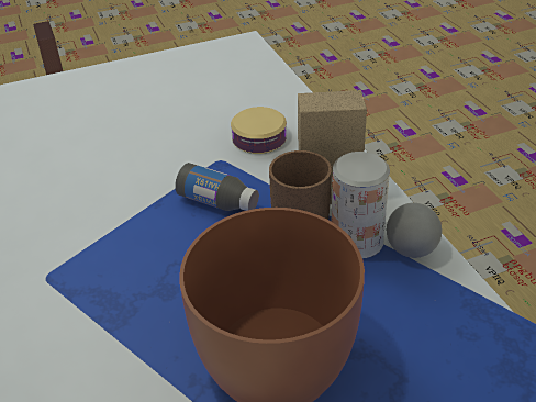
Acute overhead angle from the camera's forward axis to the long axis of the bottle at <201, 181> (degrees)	60 deg
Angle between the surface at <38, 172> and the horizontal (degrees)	0 deg
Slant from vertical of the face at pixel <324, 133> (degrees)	0 deg
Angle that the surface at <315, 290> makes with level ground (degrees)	75 deg
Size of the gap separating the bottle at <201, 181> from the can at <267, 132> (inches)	3.6 inches
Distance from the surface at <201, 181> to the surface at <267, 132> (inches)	5.9 inches
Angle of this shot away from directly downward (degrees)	50 deg
